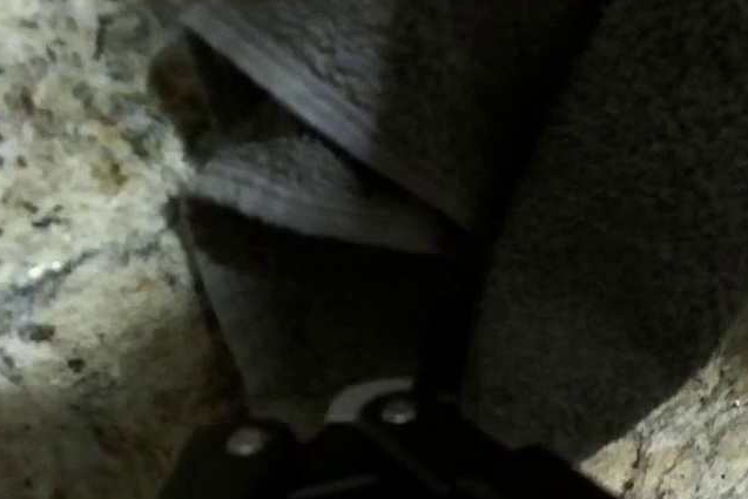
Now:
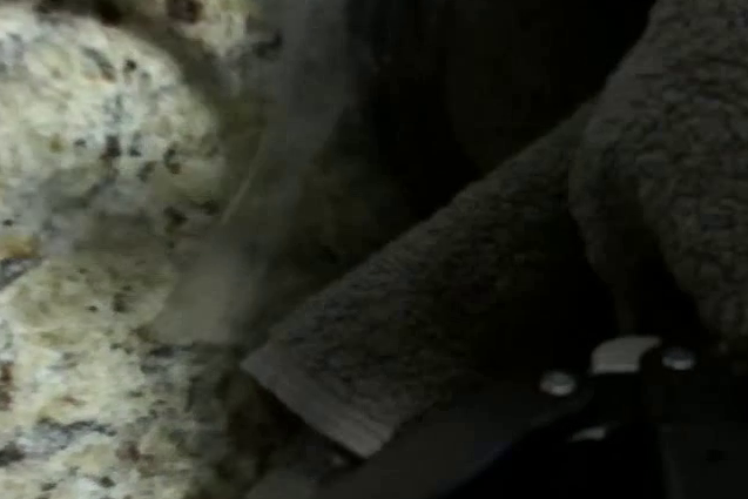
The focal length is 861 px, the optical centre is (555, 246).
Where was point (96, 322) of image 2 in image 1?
out of view
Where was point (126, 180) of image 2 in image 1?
out of view
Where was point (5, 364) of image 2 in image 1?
out of view
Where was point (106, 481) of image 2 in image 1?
out of view
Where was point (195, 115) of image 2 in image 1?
out of view
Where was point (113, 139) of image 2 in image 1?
out of view
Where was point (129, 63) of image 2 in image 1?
out of view
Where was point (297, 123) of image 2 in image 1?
out of view
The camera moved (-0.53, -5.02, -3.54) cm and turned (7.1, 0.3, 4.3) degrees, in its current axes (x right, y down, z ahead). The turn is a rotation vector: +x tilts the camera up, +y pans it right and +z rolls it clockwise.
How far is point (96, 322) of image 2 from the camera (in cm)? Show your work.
In image 1: out of view, so can't triangulate
Depth by eye ≈ 19.8 cm
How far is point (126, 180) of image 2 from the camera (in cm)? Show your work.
In image 1: out of view, so can't triangulate
Depth by eye ≈ 19.3 cm
